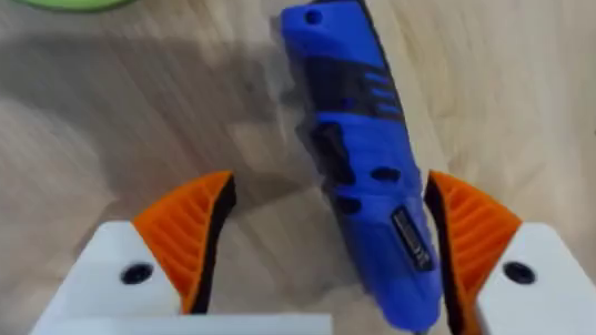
The photo places the screwdriver at (362, 158) at a depth of 198 millimetres.
The z-distance from the camera to point (467, 170) is 275 millimetres.
Measured from the camera, point (494, 212) is 156 millimetres away.
The segment joining the screwdriver at (362, 158) and point (68, 249) has a length of 139 millimetres.
